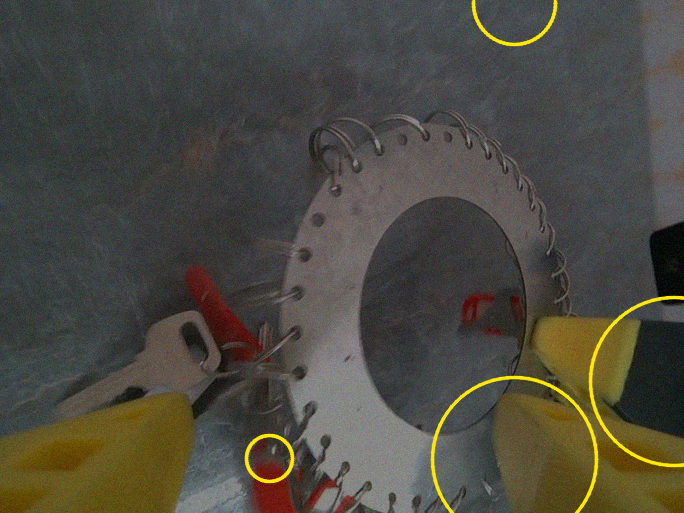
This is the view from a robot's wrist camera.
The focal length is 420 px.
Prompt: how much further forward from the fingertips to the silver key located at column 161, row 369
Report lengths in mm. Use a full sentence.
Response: Along the tool axis, the silver key located at column 161, row 369 sits beyond the tool tip by 41 millimetres.

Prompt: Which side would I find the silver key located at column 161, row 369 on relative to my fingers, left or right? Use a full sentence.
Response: To center on the silver key located at column 161, row 369, the arm must translate left.

